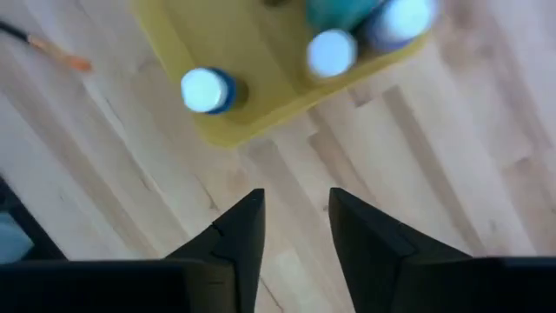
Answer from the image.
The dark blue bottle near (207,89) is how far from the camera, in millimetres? approx. 180 mm
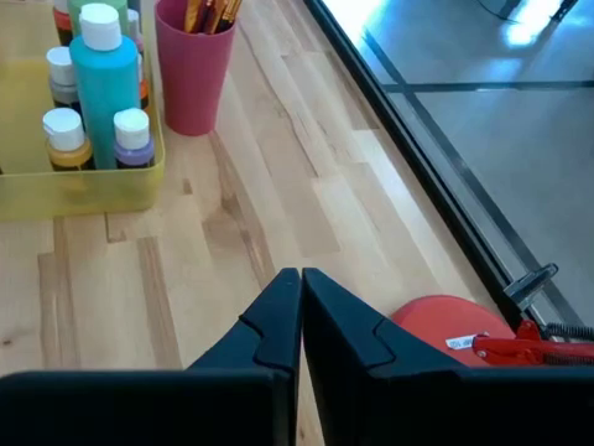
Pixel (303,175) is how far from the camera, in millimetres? approx. 461 mm
